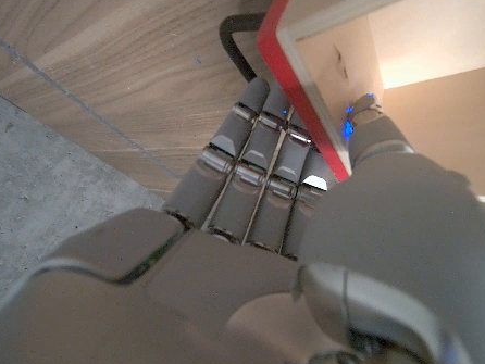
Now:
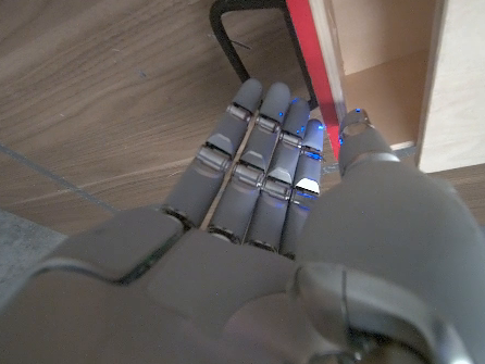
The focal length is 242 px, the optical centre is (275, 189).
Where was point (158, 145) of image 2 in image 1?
[211, 127]
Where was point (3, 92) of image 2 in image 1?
[83, 63]
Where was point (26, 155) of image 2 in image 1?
[104, 116]
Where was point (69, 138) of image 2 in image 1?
[135, 108]
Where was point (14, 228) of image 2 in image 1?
[98, 170]
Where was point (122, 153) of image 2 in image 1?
[179, 129]
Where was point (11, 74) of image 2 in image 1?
[88, 48]
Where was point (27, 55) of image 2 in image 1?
[99, 32]
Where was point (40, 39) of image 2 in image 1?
[108, 18]
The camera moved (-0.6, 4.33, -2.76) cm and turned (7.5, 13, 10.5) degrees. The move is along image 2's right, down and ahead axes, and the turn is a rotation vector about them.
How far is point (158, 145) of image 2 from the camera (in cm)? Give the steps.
In image 1: (211, 127)
Lens distortion: small, but non-square pixels can throw off triangulation
Estimated depth: about 32.4 cm
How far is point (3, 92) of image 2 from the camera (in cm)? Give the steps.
In image 1: (83, 63)
Lens distortion: small, but non-square pixels can throw off triangulation
Estimated depth: about 26.4 cm
